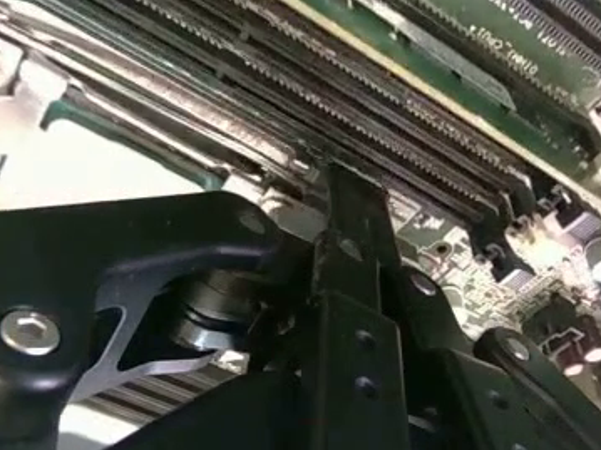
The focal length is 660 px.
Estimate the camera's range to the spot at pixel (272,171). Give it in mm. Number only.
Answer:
158
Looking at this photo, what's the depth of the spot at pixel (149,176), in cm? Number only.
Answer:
15.2
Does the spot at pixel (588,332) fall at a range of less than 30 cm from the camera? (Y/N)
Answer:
Y
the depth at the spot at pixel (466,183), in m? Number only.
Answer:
0.157
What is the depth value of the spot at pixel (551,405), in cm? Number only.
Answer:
10.4
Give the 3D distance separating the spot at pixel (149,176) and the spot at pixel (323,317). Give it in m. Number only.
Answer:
0.075
